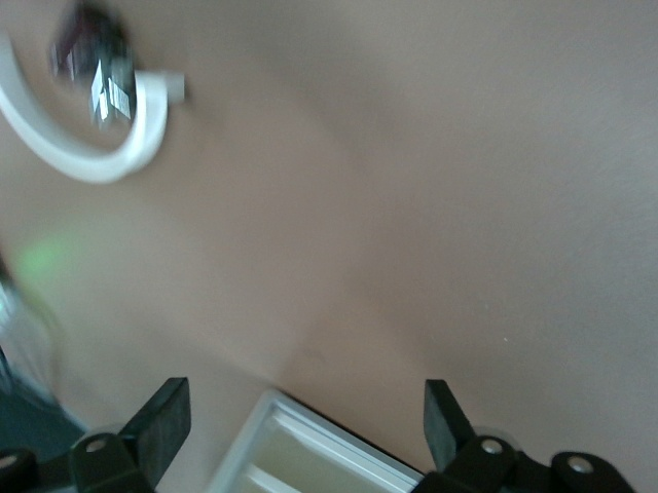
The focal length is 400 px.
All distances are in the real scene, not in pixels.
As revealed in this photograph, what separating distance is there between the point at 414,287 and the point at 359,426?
20.3 centimetres

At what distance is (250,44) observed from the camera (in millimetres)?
271

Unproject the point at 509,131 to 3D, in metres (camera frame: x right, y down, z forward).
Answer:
(0.111, -0.075, 0.248)

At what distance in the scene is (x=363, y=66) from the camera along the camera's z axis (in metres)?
0.26

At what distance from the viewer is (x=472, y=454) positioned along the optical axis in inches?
4.06

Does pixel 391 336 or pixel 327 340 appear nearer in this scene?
pixel 391 336

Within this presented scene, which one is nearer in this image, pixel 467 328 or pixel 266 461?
pixel 467 328

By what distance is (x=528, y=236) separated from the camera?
277 mm

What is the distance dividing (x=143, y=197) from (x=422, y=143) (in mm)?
259

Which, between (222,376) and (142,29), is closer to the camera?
(142,29)

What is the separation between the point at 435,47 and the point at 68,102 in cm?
31.1

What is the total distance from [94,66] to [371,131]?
8.46 inches

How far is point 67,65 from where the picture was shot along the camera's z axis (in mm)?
299

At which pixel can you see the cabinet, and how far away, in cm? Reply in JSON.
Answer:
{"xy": [320, 452], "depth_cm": 43.7}

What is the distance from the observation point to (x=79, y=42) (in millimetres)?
287

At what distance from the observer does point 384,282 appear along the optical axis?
33.3 centimetres

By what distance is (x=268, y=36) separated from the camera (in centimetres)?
26.5

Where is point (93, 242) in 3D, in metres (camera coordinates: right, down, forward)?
(-0.258, -0.009, 0.426)
